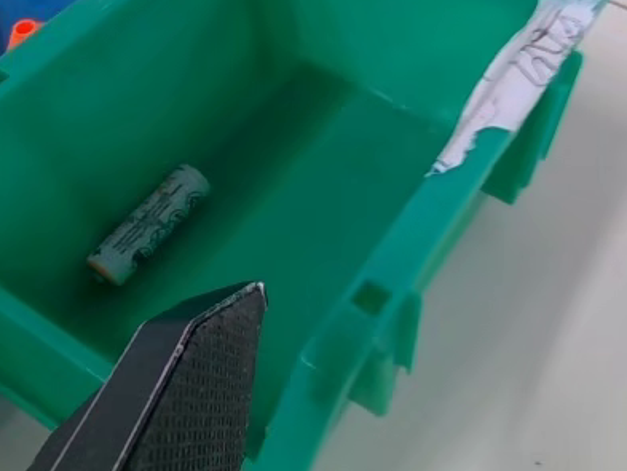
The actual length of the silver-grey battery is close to 51 mm.
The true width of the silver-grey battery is 15 mm.
